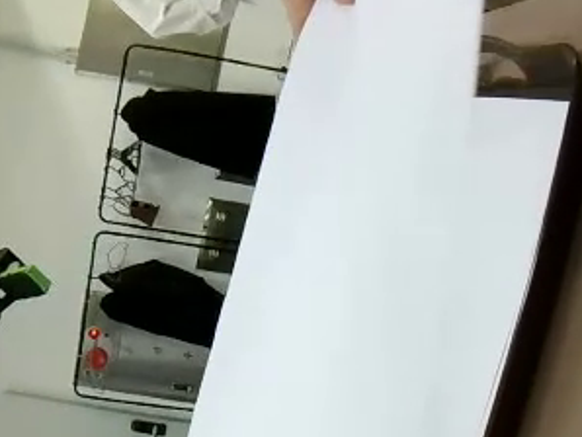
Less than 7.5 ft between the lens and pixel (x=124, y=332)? no
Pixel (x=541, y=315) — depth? 1.1 ft
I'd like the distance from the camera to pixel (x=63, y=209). 12.4 ft
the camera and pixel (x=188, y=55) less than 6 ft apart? no
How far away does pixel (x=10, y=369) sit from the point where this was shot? 12.8 ft
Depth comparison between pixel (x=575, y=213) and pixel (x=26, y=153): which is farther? pixel (x=26, y=153)
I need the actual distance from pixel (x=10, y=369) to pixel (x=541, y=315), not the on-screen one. 13.3 ft
